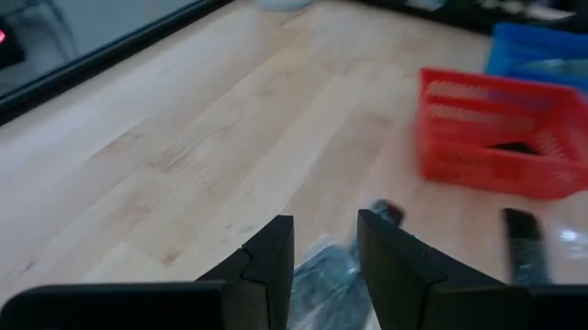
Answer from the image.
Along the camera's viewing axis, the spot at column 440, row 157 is 26.0 cm out.
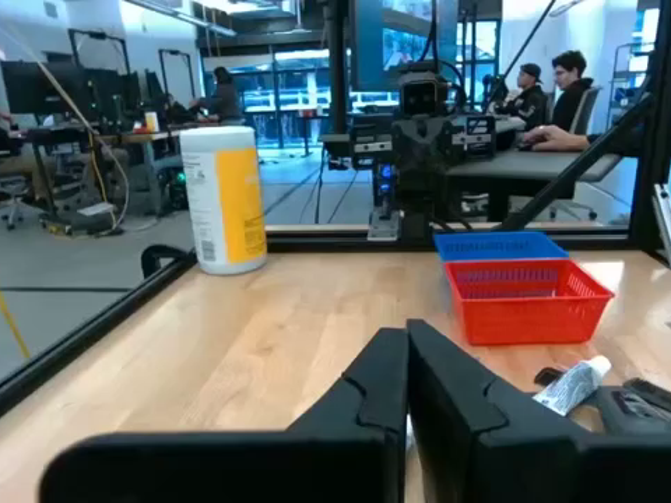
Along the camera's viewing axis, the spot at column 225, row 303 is 60.5 cm out.
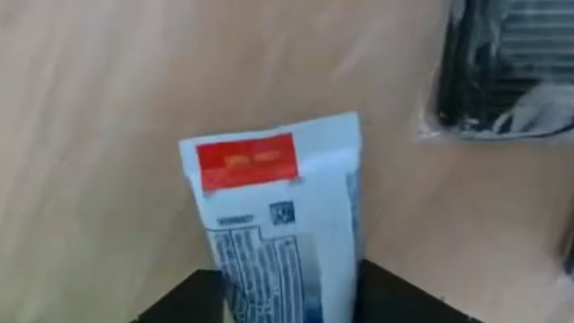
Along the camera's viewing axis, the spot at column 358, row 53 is 8.6 cm out.
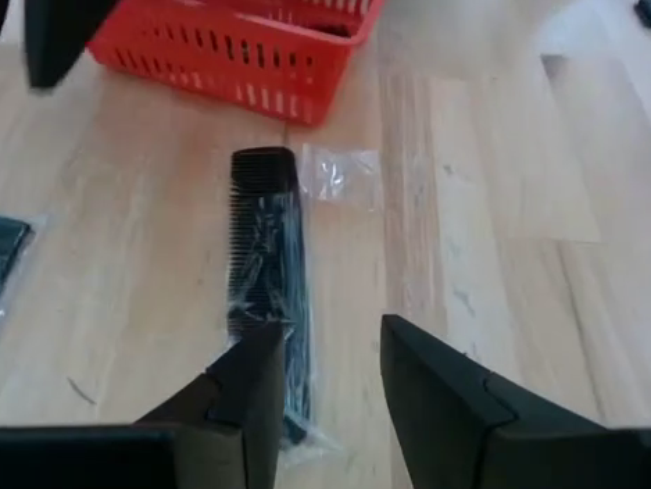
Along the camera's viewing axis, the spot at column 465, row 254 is 18.7 cm out.
